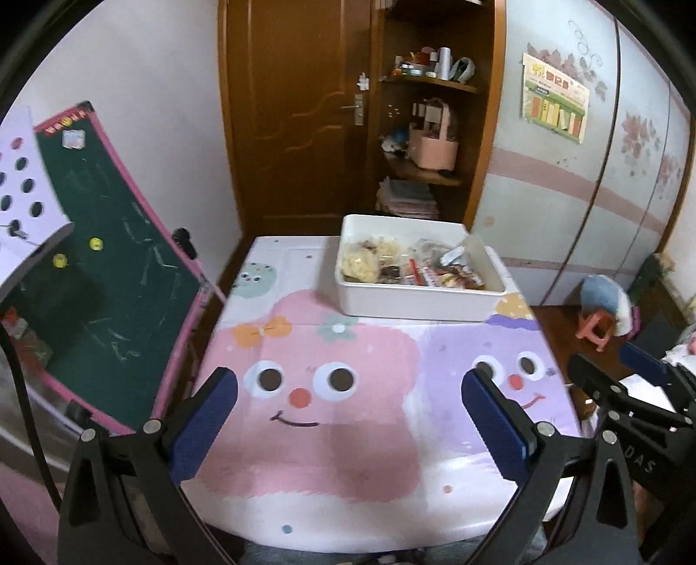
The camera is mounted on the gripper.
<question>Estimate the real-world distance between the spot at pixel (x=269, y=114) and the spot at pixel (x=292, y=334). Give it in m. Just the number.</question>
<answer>1.39</answer>
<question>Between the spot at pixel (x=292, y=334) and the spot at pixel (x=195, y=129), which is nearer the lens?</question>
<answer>spot at pixel (x=292, y=334)</answer>
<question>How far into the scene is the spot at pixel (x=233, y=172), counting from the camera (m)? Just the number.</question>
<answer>1.46</answer>
